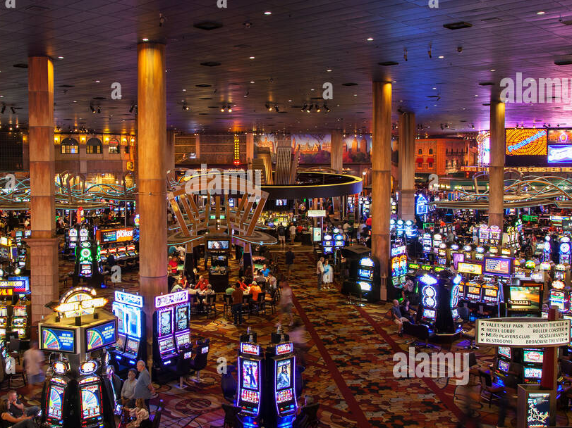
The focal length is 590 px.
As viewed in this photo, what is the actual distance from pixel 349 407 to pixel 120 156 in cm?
5200

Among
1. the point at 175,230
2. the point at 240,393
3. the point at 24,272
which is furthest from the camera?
the point at 175,230

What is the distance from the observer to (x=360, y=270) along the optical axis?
20.5 m

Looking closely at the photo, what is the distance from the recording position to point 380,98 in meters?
21.3

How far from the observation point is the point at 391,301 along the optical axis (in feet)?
67.2

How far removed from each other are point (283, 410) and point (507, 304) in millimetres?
9088

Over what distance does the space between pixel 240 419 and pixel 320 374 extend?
12.3 feet

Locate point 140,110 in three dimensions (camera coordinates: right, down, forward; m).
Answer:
(-3.41, -2.43, 13.60)

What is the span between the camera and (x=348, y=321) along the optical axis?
58.1ft

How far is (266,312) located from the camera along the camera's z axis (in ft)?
61.8

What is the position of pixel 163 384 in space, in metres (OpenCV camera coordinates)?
(-2.58, 3.62, 12.34)

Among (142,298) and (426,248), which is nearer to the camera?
(142,298)

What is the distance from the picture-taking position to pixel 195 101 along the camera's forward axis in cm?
2665

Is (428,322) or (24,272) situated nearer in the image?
(428,322)

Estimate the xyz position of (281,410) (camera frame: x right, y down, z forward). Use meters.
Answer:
(-0.08, 3.12, 9.46)

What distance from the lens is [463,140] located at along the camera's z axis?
69749mm

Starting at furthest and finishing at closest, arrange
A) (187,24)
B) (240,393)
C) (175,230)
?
(175,230) > (187,24) > (240,393)

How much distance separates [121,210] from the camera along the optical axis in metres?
44.8

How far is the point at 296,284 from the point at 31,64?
13047 millimetres

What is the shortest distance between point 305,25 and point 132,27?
12.1 feet

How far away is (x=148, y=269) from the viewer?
46.4 ft

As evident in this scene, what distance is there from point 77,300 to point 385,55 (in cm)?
1040
